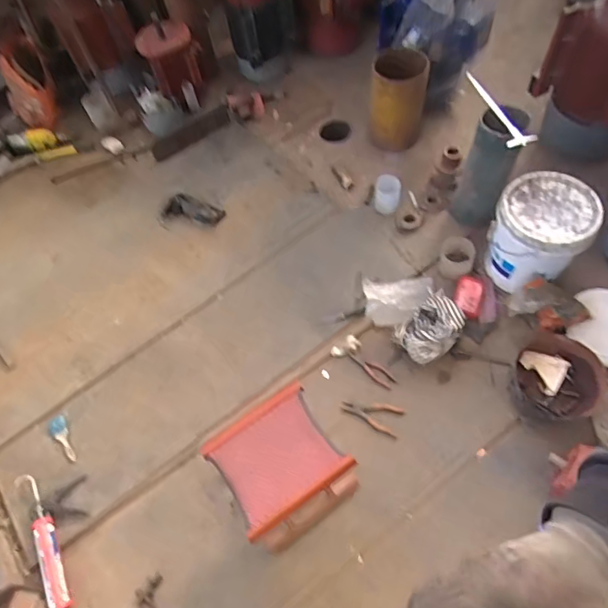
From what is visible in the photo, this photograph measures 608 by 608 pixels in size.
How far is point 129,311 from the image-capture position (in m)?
1.752

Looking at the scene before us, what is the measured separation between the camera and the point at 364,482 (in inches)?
53.06

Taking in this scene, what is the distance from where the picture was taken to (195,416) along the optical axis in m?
1.529

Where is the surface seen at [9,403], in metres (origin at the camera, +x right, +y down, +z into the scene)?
(-0.984, 0.334, 1.587)

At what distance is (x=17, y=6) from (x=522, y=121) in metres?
2.244

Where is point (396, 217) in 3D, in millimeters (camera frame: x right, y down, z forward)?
(349, -329, 1799)

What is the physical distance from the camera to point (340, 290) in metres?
1.693

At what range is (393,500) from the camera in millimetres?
1335

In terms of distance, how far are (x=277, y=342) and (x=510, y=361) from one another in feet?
2.503

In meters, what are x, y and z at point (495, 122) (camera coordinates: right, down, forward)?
(0.644, -0.610, 1.597)

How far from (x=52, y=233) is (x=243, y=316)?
93.2 centimetres

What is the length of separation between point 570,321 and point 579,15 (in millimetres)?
1145

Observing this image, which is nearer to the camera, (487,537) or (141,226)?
(487,537)

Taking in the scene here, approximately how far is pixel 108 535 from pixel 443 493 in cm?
95.5

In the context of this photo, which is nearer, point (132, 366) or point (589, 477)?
point (589, 477)

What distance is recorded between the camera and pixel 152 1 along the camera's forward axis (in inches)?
82.49

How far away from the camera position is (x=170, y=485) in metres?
1.396

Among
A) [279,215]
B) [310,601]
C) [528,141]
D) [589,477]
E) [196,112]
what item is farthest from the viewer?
[196,112]

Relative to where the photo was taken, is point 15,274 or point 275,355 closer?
point 275,355

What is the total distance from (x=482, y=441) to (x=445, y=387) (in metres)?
0.189

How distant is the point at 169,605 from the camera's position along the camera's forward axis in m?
1.261

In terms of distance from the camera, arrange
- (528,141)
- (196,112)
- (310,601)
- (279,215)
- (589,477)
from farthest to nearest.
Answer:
(196,112), (279,215), (528,141), (310,601), (589,477)

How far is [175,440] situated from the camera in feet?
4.939
